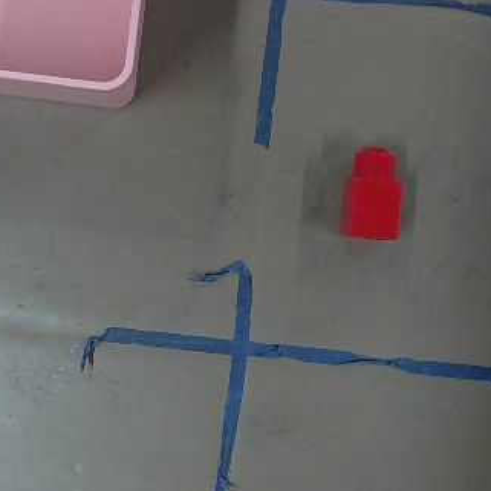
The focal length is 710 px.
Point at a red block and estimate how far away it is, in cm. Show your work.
Position in the image: (373, 191)
Endpoints: (370, 237), (375, 147)
Size in pixels = sqrt((375 - 370)**2 + (237 - 147)**2) = 90 px
Real size ~ 5.8 cm
Distance from the camera = focal length * real size / size in pixels = 710 * 5.8 / 90 = 45.8 cm
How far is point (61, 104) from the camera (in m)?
0.467
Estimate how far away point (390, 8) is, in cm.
46.7
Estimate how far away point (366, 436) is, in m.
0.476
